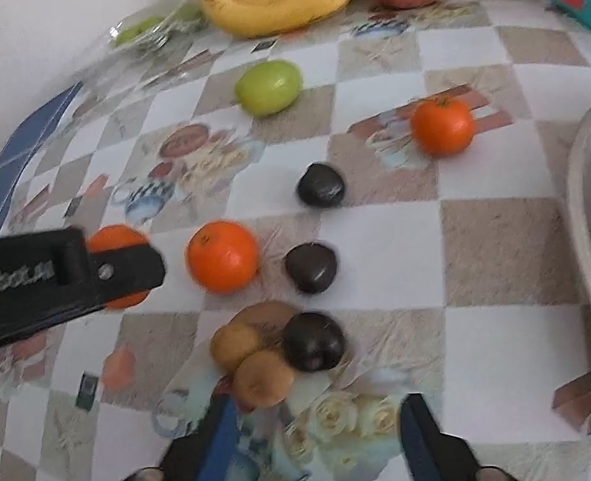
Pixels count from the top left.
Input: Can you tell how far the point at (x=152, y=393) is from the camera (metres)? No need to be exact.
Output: approximately 0.20 metres
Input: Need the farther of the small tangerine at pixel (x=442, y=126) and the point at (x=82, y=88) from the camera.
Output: the point at (x=82, y=88)
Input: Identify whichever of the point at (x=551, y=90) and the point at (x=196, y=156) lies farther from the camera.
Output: the point at (x=196, y=156)
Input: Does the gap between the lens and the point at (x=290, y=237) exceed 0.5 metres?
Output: no
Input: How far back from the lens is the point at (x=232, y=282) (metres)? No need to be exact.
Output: approximately 0.20 metres
